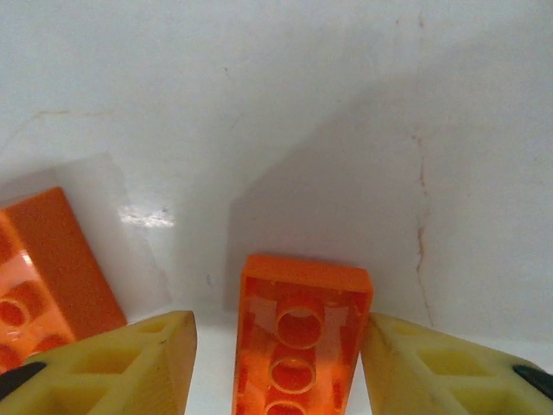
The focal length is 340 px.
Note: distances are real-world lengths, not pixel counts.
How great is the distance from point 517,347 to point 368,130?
0.252ft

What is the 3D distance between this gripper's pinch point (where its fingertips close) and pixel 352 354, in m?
0.020

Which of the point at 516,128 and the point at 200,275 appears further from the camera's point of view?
the point at 200,275

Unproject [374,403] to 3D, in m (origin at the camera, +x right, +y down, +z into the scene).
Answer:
(0.025, 0.049, 0.084)

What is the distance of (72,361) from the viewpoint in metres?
0.065

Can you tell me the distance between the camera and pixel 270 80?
79 millimetres

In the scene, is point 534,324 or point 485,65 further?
point 534,324

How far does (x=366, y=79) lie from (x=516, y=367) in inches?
2.58

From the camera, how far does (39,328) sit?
0.086m

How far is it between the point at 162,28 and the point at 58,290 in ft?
0.225

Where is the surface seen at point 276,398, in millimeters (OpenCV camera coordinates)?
(0, 52, 93)

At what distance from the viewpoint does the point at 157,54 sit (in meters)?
0.079

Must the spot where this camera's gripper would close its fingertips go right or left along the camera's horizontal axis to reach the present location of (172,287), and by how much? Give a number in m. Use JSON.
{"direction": "left", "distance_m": 0.032}

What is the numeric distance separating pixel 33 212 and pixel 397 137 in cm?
9.1

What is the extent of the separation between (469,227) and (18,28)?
0.396 feet

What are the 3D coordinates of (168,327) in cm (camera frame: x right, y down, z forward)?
(-2.5, 2.8, 8.1)

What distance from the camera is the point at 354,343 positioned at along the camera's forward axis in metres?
0.086

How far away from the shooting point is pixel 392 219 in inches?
3.44

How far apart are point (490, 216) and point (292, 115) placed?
5.6cm

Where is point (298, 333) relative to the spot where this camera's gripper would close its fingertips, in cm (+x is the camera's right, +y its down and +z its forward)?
(0.5, -0.2, -0.8)

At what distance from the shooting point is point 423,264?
91 mm

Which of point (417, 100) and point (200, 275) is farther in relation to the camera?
point (200, 275)

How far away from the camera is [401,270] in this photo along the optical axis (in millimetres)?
92

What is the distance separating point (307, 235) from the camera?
91 mm

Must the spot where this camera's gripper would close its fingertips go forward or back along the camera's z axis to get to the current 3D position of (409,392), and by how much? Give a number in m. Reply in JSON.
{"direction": "back", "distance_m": 0.031}
